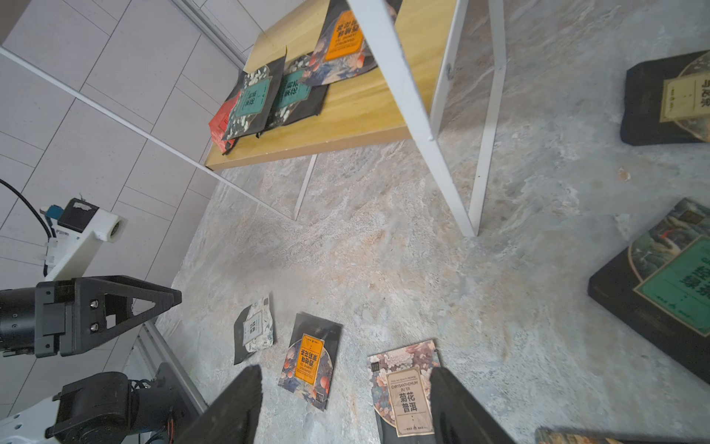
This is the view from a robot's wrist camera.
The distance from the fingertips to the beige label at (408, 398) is 7.2 inches.
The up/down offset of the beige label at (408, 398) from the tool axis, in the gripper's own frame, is 5.9 inches down.
